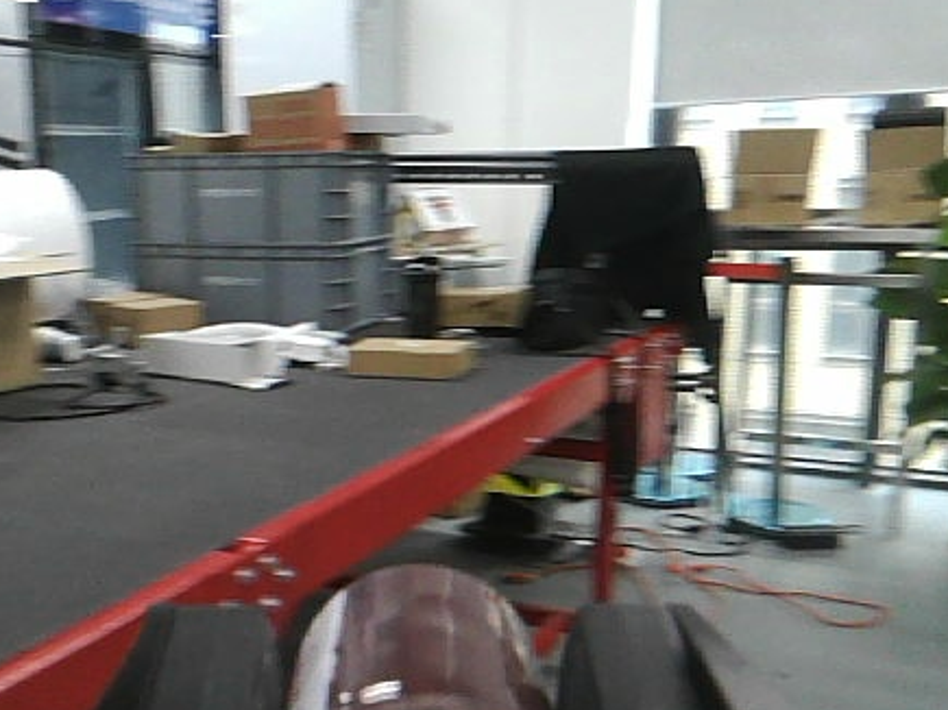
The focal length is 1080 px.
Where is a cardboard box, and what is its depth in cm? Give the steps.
Location: (378, 358)
Edge pixels: (351, 358), (474, 358)
Span in pixels = 474 - 351 = 123 px
Physical span: about 21.8 cm
Depth = focal length * physical span / span in pixels = 1080 * 21.8 / 123 = 191.4 cm
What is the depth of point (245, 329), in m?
2.149
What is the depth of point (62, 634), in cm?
92.6
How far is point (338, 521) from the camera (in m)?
1.261
